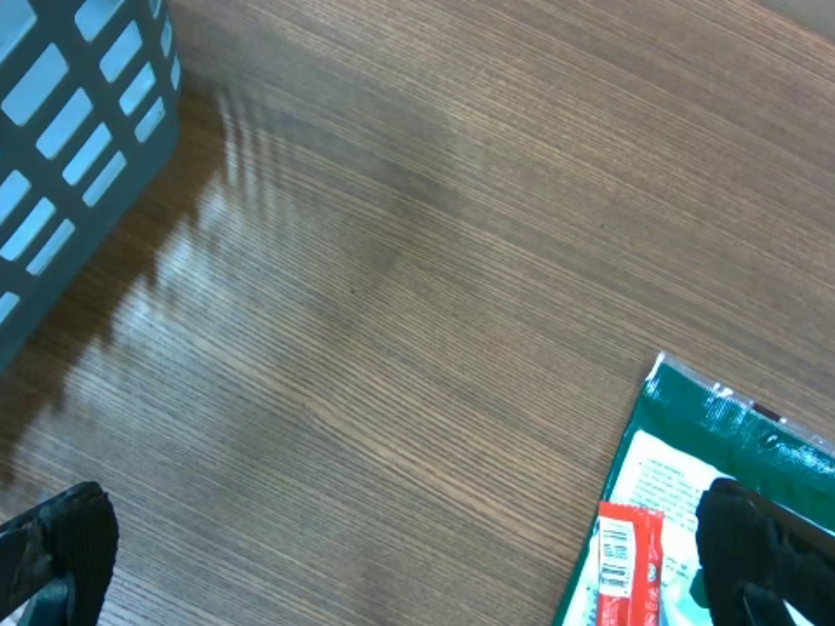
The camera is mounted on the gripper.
To reach the green package at (705, 435), the hand has to go right.
From the viewpoint of this photo, the green package at (705, 435) is 29.3 cm away.
